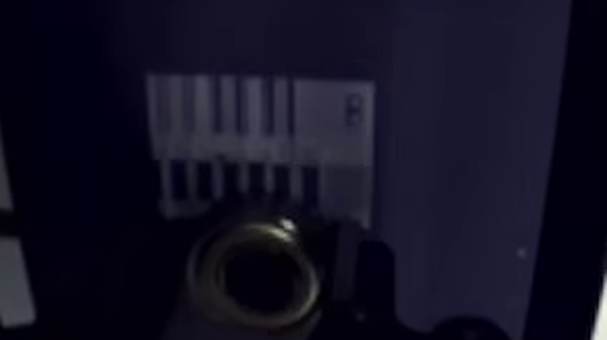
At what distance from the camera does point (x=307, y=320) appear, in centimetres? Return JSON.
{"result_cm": 18.5}
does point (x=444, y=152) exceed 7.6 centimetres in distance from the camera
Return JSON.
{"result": true}
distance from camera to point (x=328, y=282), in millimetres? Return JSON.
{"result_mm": 166}
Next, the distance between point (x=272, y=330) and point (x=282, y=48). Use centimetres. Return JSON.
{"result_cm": 6.5}
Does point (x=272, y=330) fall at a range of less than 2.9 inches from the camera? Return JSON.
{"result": false}
